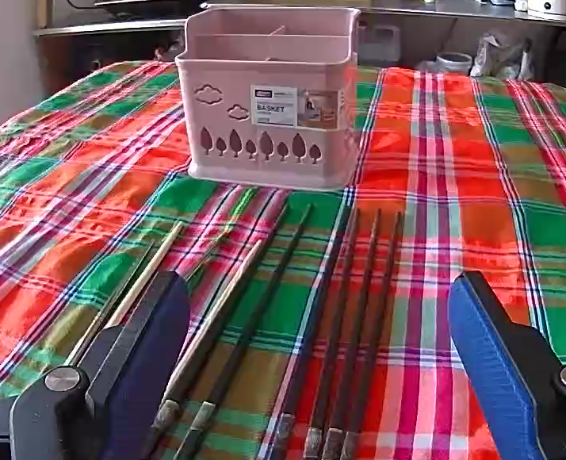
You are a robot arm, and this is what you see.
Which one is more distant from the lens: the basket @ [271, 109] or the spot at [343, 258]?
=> the basket @ [271, 109]
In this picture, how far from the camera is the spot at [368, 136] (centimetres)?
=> about 50.1 cm
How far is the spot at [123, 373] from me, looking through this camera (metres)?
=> about 0.083 m
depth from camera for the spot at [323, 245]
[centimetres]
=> about 34.7 cm
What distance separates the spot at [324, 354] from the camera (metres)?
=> about 0.264 m
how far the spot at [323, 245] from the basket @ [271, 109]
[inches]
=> about 4.8 in
